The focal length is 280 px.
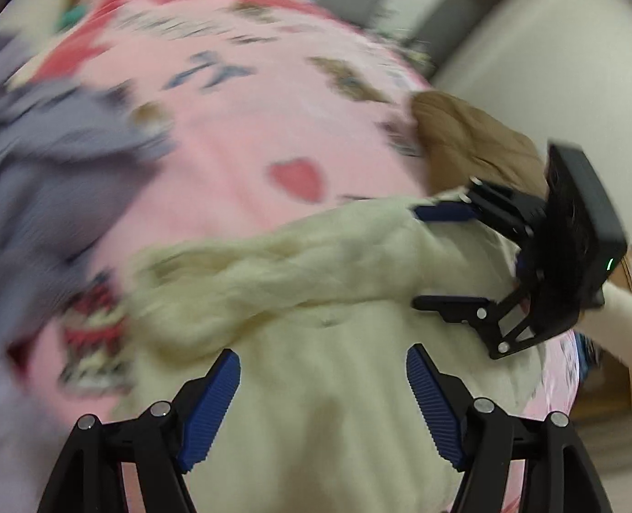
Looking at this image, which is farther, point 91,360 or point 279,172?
point 279,172

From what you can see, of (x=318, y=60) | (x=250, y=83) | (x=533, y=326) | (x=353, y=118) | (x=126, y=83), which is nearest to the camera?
(x=533, y=326)

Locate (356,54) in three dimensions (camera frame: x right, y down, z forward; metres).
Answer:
(0.124, -0.673, 0.744)

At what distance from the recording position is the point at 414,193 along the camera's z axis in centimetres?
44.7

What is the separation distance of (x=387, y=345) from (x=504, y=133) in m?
0.555

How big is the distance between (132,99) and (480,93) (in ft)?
8.975

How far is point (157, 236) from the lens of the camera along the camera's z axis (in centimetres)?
23.5

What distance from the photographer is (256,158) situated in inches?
13.00

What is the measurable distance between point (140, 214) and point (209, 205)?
0.242 ft

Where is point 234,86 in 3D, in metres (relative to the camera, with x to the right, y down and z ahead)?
(-0.137, -0.288, 0.394)

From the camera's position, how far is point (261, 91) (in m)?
0.414

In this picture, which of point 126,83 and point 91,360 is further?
point 126,83

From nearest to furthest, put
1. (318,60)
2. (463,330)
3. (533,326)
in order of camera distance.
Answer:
(533,326)
(463,330)
(318,60)

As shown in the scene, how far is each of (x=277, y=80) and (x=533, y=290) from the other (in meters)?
0.521

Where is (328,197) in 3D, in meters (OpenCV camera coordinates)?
(0.015, -0.075, 0.351)

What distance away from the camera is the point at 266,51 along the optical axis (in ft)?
1.684

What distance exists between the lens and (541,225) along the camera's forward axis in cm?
17.1

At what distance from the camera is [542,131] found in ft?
4.973

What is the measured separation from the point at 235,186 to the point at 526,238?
0.948 ft

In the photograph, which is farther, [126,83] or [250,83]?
[250,83]

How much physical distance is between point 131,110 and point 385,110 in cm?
51.6

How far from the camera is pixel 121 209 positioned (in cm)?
21.5

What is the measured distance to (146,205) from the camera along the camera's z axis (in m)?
0.242
